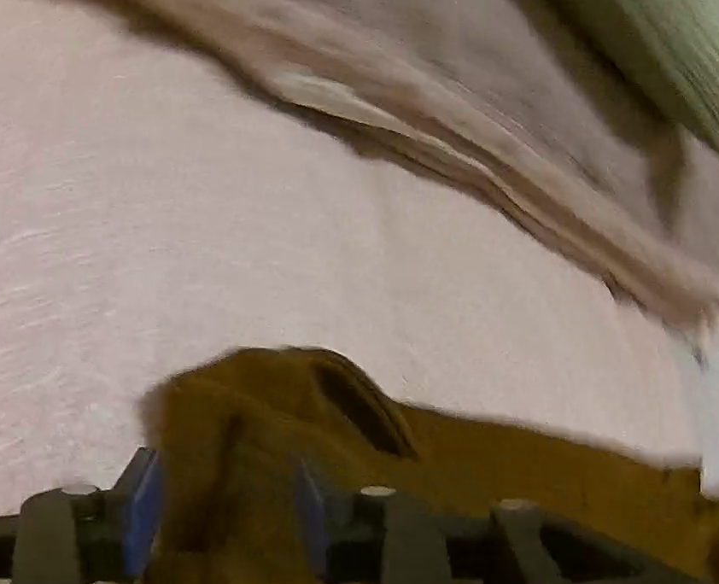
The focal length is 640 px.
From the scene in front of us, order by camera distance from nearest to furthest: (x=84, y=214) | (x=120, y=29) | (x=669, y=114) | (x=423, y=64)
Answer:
1. (x=84, y=214)
2. (x=120, y=29)
3. (x=423, y=64)
4. (x=669, y=114)

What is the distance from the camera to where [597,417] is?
403mm

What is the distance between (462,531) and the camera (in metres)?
0.098

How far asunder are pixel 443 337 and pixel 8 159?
0.748 feet

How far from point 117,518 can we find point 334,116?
0.329 metres

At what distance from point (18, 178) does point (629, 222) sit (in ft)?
1.556

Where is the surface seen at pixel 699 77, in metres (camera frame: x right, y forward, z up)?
(0.284, 0.448, 0.175)

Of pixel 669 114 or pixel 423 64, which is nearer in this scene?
pixel 423 64

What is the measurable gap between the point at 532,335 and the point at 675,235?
255mm

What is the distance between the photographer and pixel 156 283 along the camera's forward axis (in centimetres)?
23.9

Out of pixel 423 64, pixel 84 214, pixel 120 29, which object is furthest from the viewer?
pixel 423 64

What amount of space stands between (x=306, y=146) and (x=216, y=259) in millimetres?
116

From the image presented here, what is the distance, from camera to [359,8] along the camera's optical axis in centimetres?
35.5

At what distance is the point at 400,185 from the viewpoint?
39.2 cm

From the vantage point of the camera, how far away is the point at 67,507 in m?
0.092

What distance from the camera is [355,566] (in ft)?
0.331

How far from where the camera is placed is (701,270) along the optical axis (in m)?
0.569

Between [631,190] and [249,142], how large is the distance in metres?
0.347

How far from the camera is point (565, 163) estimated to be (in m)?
0.472

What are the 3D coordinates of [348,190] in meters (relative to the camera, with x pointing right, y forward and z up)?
(-0.005, 0.355, 0.056)

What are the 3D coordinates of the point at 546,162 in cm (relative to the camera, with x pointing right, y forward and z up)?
(14.2, 46.1, 9.7)

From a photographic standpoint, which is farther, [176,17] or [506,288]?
[506,288]

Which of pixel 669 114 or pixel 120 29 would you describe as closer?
pixel 120 29
